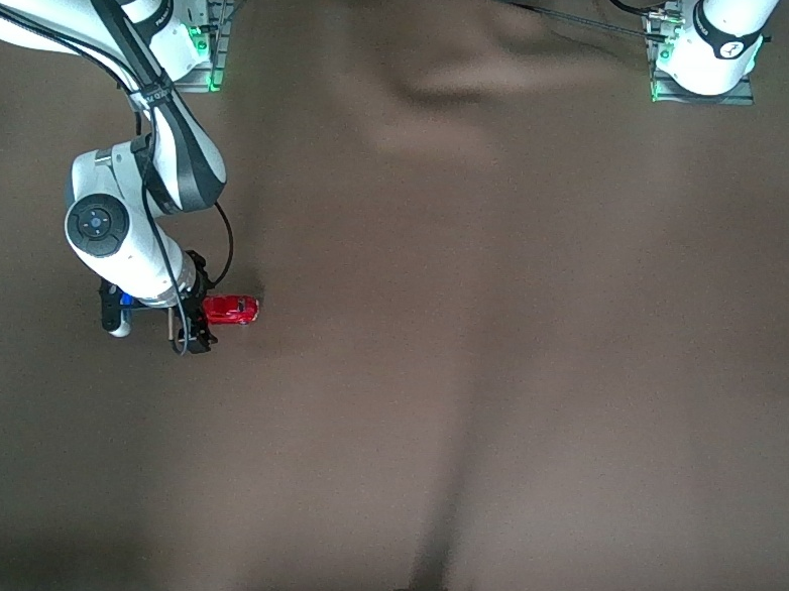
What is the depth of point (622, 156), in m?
1.204
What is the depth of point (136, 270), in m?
0.751
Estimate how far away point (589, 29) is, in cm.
128.8
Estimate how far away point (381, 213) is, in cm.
116.7
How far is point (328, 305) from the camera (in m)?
1.111
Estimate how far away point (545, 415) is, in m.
1.055
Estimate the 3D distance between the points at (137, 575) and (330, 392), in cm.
38.7
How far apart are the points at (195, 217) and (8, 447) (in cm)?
47.3
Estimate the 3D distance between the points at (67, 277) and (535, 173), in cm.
84.0
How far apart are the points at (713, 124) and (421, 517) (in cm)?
88.6
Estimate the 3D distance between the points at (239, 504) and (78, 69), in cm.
89.0
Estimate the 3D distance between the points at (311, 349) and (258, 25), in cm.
67.6
